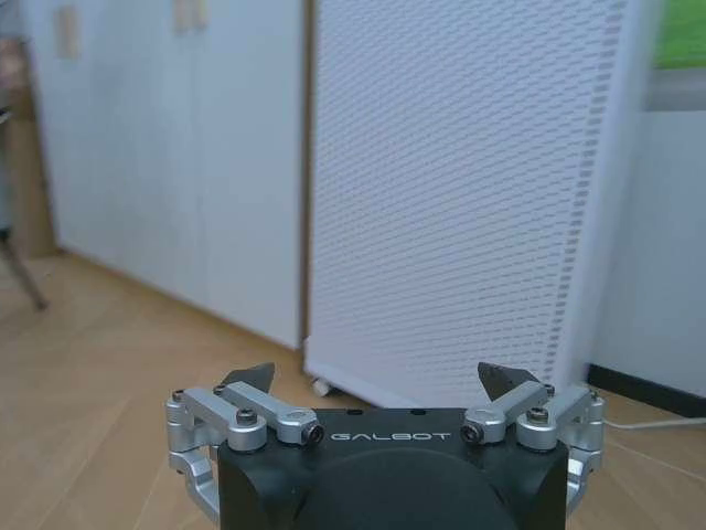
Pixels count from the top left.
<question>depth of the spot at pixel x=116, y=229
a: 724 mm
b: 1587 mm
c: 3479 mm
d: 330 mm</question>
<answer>b: 1587 mm</answer>
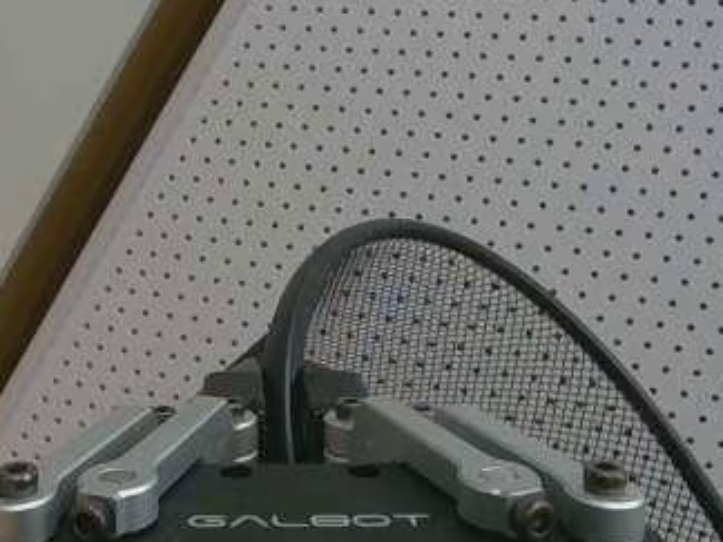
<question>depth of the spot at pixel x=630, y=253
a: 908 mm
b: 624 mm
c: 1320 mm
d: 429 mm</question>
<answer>b: 624 mm</answer>
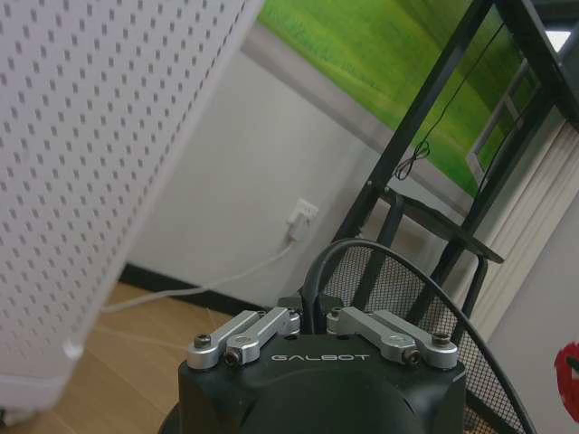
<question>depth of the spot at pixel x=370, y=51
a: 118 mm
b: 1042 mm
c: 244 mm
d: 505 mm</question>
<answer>b: 1042 mm</answer>
